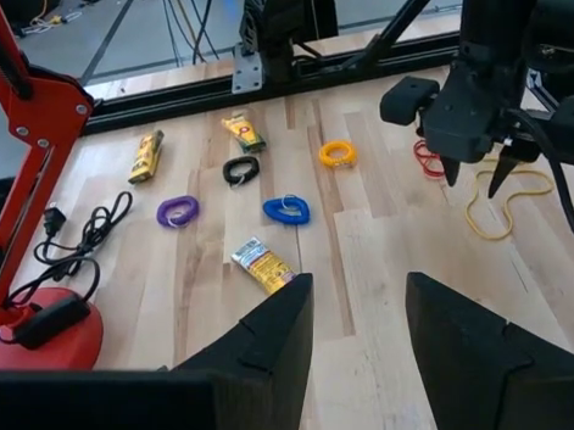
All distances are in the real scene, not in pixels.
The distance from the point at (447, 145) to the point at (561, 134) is 8.6 centimeters.
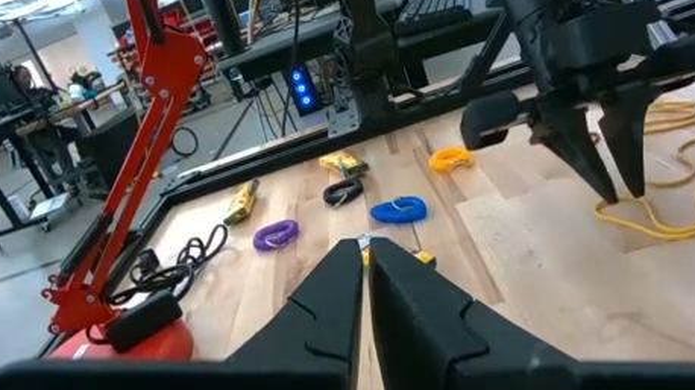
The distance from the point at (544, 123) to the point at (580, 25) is 7.5 centimeters.
